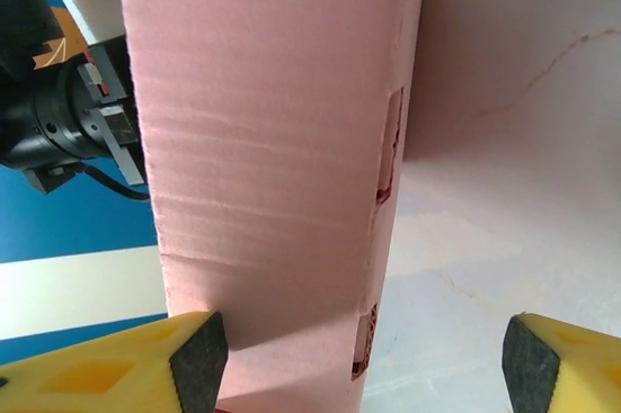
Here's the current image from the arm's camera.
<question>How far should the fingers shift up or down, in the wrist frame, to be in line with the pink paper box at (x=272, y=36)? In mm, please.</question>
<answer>61 up</answer>
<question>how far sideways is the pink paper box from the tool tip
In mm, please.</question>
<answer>15 to the left</answer>
